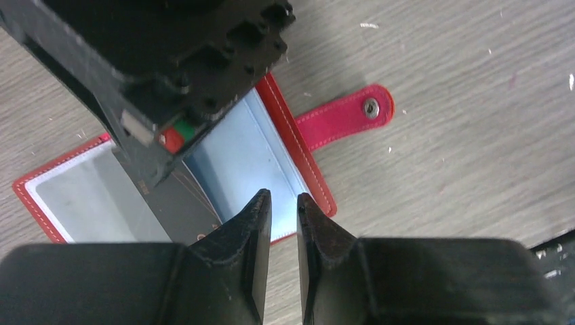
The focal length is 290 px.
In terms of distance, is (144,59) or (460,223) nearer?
(144,59)

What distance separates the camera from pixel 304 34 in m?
0.16

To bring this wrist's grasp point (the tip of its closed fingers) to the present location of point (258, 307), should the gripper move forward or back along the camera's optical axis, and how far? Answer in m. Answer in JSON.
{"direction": "back", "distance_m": 0.059}

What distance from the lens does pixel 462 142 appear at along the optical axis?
17.5cm

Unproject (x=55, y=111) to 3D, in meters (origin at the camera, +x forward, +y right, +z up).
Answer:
(0.159, -0.127, 0.029)

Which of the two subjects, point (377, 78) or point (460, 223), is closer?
point (377, 78)

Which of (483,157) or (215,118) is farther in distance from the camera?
(483,157)

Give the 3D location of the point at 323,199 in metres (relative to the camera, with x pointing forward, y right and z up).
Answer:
(0.176, 0.022, -0.021)

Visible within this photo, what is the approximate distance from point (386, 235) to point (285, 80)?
4.57 inches

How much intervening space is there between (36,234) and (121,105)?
6.70 inches

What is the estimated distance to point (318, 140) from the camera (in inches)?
6.62

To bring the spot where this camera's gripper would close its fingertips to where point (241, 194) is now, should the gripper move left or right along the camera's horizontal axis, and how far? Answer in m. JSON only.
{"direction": "left", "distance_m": 0.024}

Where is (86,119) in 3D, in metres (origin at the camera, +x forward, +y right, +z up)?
(0.161, -0.111, 0.025)

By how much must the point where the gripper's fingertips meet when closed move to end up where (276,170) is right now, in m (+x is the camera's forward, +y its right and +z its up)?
(0.018, -0.003, 0.014)

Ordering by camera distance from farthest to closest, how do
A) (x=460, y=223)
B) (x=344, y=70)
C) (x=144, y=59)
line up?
(x=460, y=223)
(x=344, y=70)
(x=144, y=59)

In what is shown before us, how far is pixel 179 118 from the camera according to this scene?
7.3 cm

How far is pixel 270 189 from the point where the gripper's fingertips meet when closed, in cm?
2.3

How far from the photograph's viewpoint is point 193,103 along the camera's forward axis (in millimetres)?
73

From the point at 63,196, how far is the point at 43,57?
0.09m

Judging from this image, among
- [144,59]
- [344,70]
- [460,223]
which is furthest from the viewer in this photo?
[460,223]

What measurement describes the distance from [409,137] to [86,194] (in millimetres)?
186

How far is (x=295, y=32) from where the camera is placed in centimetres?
15.5

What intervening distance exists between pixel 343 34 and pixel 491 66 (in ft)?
0.29

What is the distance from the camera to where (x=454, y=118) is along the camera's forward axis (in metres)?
0.17

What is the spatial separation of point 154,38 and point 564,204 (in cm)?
25.1

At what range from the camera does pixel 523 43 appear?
0.16 m

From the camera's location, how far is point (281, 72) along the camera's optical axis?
0.16 m
